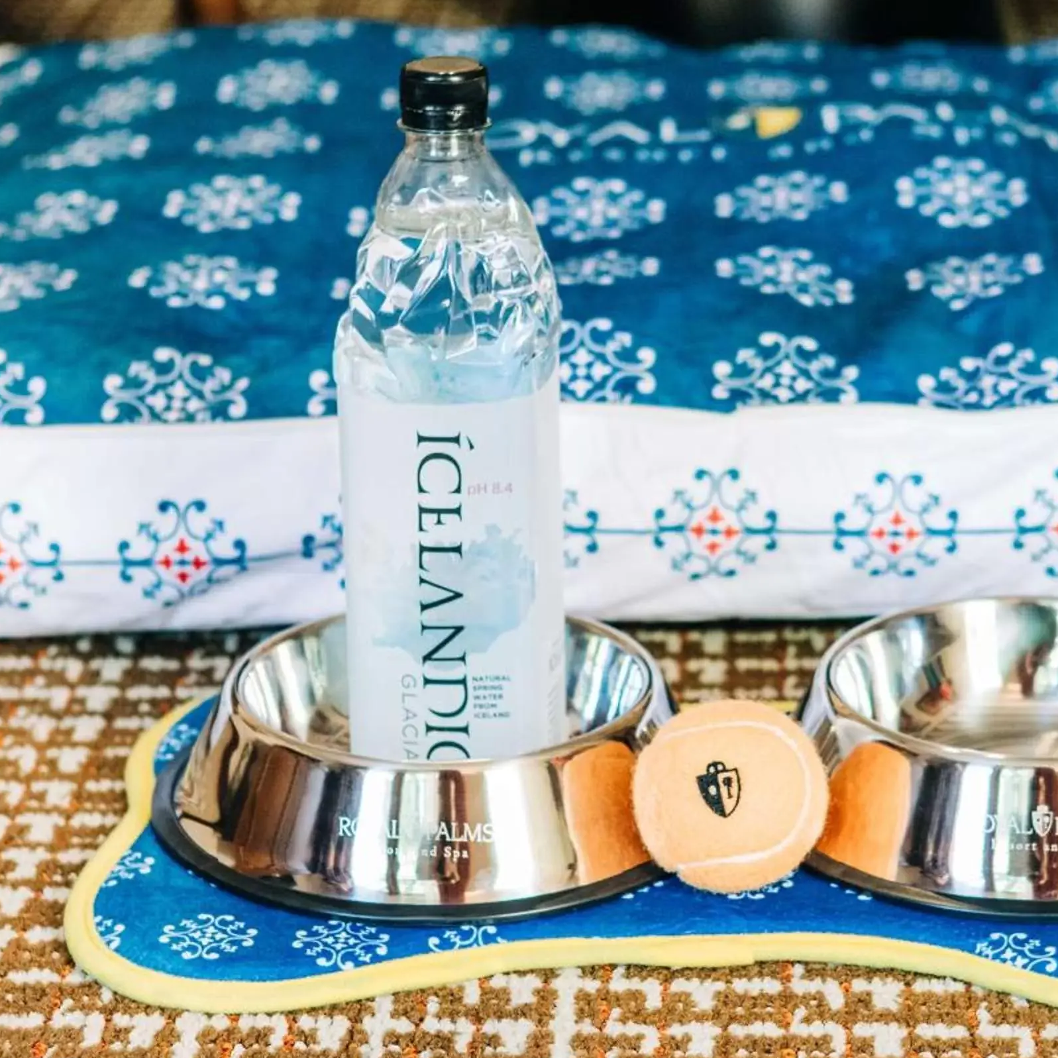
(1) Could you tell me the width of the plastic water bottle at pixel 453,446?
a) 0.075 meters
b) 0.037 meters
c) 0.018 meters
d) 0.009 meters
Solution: a) 0.075 meters
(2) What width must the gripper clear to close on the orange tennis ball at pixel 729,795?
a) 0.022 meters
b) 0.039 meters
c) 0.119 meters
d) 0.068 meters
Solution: d) 0.068 meters
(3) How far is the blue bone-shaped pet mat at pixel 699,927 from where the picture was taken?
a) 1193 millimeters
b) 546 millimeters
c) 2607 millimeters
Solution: a) 1193 millimeters
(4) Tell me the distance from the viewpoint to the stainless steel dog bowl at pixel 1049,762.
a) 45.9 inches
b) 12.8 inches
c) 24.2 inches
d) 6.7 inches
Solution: a) 45.9 inches
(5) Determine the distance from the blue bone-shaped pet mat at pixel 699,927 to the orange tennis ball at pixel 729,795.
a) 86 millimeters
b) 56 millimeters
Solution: b) 56 millimeters
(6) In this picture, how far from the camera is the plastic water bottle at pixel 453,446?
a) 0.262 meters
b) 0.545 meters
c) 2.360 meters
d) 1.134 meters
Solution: d) 1.134 meters
